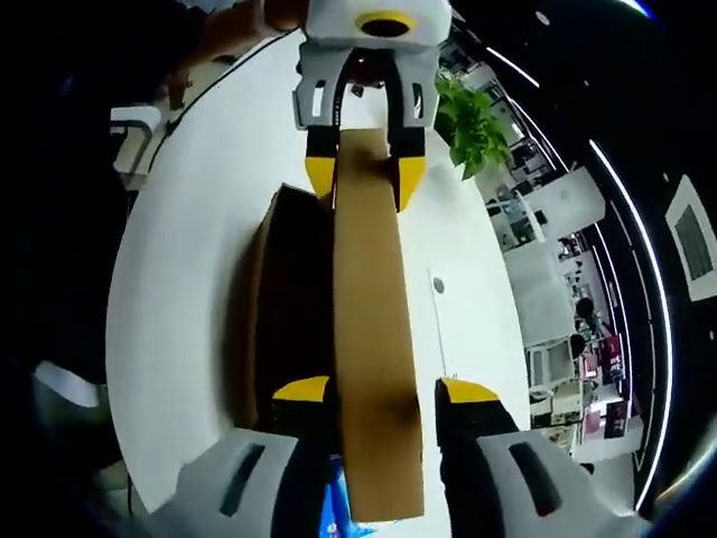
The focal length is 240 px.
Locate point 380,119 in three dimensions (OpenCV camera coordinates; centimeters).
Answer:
(1.5, -51.8, 67.3)

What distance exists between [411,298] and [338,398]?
1.231 ft

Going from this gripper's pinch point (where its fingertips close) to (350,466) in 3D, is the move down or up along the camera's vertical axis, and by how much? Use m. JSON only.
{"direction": "down", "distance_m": 0.033}

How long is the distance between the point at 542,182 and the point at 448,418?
598.2cm

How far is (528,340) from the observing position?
0.863m

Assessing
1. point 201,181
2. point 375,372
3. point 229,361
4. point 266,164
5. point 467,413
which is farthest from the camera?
point 266,164

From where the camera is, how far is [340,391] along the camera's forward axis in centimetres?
9.8

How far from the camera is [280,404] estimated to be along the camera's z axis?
76mm

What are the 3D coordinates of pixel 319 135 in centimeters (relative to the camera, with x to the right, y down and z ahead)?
(-3.7, -9.3, 13.6)

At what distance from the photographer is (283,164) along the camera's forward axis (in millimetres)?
370

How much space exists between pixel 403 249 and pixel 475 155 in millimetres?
403

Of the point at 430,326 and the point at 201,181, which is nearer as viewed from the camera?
the point at 201,181

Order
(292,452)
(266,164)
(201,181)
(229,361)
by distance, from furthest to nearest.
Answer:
1. (266,164)
2. (201,181)
3. (229,361)
4. (292,452)

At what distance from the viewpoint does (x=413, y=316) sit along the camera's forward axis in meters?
0.447

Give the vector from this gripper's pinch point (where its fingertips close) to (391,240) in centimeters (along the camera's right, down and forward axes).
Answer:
(-0.2, -7.5, 0.9)

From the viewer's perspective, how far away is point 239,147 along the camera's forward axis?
317 millimetres

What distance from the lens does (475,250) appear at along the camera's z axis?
751 millimetres

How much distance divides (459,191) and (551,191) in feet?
16.578

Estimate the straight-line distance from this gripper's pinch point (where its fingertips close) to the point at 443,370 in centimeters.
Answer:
37.7

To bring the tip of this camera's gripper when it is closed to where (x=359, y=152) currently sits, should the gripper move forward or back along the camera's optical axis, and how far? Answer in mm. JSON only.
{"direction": "forward", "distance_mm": 45}

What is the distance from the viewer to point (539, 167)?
4.127m

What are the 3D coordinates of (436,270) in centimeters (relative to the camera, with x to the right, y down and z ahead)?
(14.4, -0.7, 55.2)

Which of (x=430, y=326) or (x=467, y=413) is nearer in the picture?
(x=467, y=413)

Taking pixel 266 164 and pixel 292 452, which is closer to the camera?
pixel 292 452

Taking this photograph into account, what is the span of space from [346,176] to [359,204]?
1.19 inches

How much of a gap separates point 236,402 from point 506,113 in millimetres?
6481

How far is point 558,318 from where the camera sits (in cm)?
81.1
